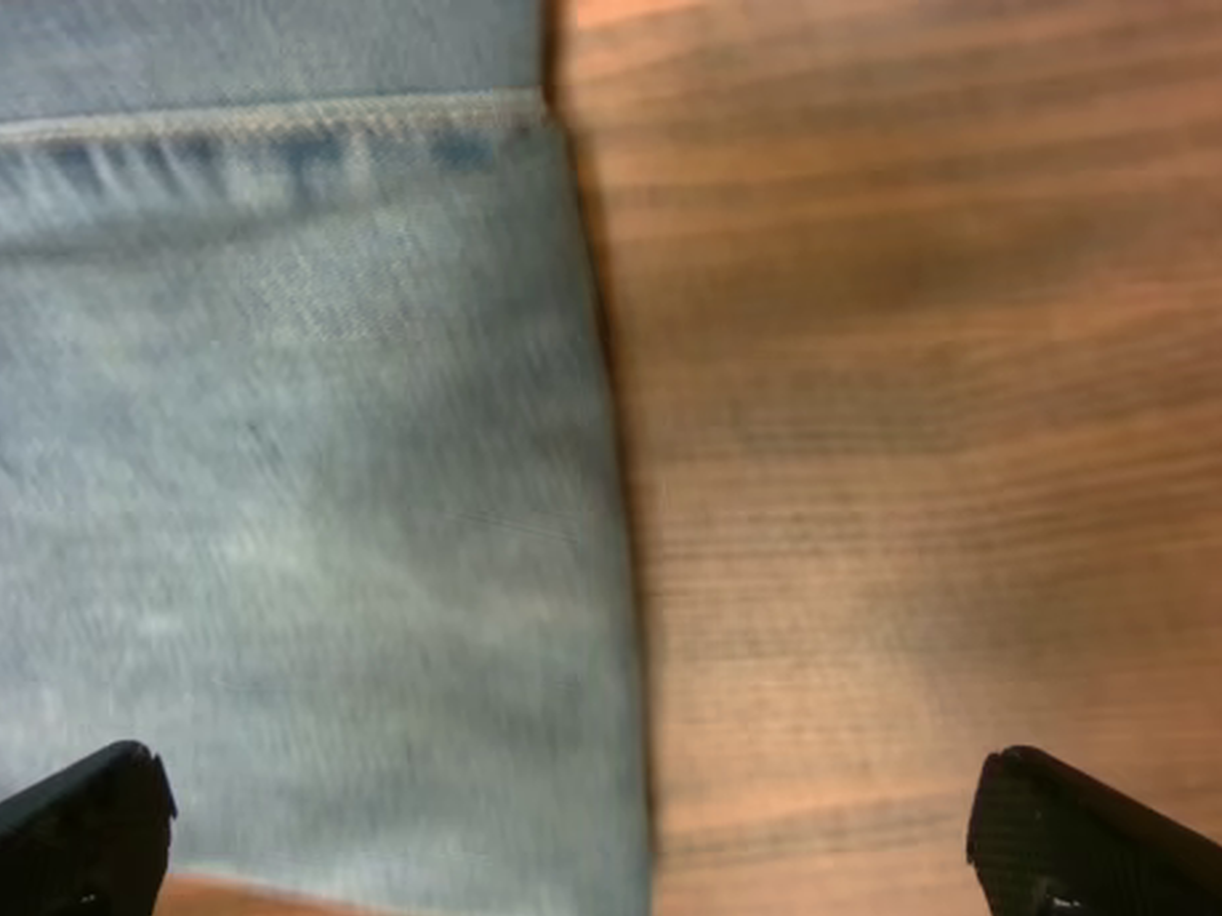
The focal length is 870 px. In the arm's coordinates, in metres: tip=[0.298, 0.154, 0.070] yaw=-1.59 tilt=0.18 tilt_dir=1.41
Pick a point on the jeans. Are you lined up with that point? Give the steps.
Jeans: at (171, 469)
Spot straight below the gripper: (643, 497)
Gap right in the image ≈ -0.103 m
Gap up in the image ≈ -0.003 m
Image right, in the arm's axes = (cos(yaw), sin(yaw)) = (cos(-1.59), sin(-1.59)) = (-0.019, -1.000)
Image up, in the arm's axes = (-sin(yaw), cos(yaw)) = (1.000, -0.019)
Move = gap right × image right + gap up × image up = -0.103 × (-0.019, -1.000) + (-0.003) × (1.000, -0.019) = (-0.001, 0.103) m
Target = tip + move = (0.298, 0.154) + (-0.001, 0.103) = (0.297, 0.257) m
Distance to move = √((-0.001)² + 0.103²) = 0.103 m
Lined up (within 0.02 m)? 0.103 ≥ 0.02, so no
